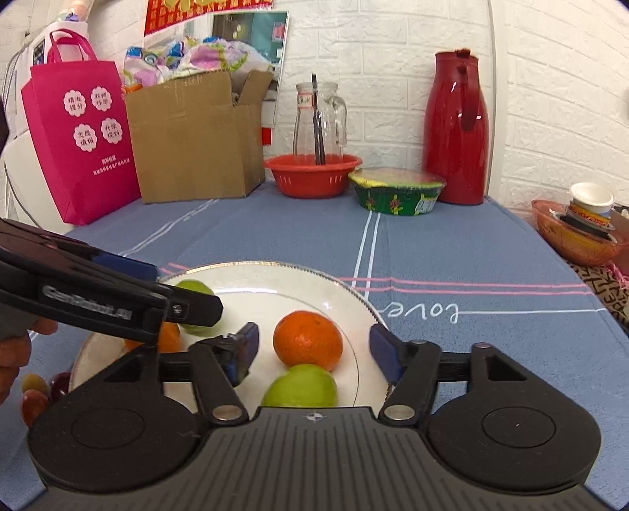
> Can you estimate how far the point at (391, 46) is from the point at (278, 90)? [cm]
25.4
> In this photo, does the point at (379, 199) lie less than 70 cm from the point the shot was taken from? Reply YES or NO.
YES
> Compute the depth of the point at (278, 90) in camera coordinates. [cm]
54.3
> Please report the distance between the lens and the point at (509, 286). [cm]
24.1
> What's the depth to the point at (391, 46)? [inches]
18.2
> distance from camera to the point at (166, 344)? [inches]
6.2
